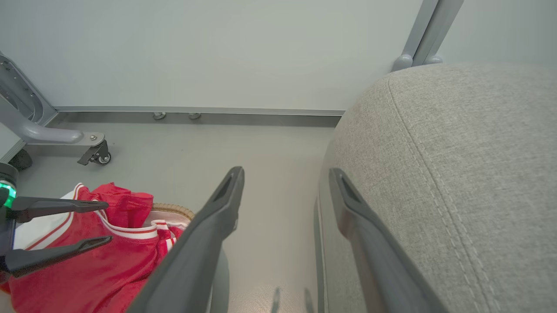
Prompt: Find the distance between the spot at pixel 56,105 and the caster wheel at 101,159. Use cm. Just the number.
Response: 25.0

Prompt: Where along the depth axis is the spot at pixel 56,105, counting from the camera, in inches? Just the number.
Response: 23.2

